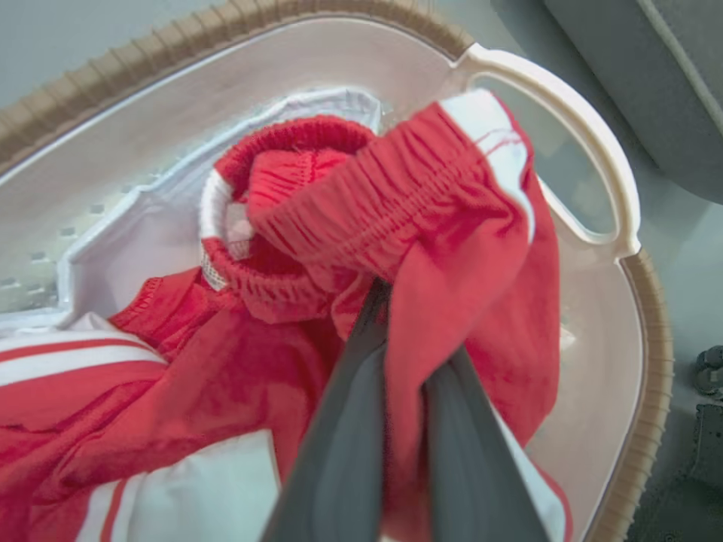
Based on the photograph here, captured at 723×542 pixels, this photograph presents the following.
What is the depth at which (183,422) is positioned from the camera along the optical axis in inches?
5.63

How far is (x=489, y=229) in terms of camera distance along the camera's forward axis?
0.259 feet

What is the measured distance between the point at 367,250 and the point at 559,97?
0.357ft

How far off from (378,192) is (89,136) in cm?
8.9

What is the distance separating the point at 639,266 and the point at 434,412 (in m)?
0.146

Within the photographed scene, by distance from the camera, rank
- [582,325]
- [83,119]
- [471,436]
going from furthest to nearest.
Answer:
1. [582,325]
2. [83,119]
3. [471,436]

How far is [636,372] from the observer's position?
16.1 centimetres

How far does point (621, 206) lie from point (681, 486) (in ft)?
1.100

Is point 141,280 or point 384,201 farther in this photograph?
point 141,280

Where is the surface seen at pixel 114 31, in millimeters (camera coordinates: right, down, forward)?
(-168, -162, 249)

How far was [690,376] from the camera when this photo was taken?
1.206 feet

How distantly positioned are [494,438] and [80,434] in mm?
140

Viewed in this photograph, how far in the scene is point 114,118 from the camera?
11.0 cm

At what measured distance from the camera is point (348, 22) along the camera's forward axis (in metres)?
0.134

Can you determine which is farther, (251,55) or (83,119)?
(251,55)

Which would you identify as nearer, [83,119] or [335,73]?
[83,119]

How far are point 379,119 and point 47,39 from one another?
232mm

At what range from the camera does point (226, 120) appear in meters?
0.147

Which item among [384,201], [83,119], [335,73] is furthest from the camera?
[335,73]

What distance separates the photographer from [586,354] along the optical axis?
0.187 m

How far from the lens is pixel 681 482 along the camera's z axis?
31.0 cm

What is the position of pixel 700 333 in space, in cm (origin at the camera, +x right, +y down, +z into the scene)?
(39.3, 7.3, 38.4)

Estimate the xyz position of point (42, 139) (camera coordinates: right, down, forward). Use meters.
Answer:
(-0.086, -0.035, 0.101)
